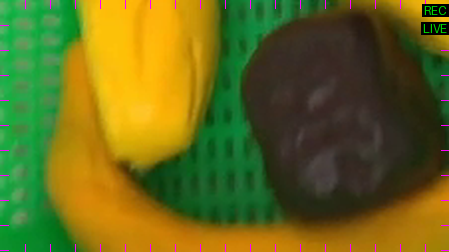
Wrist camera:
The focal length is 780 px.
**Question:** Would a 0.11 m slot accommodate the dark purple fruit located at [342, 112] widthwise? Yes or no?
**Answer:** yes

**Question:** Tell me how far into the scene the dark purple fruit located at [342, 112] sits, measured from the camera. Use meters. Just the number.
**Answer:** 0.205

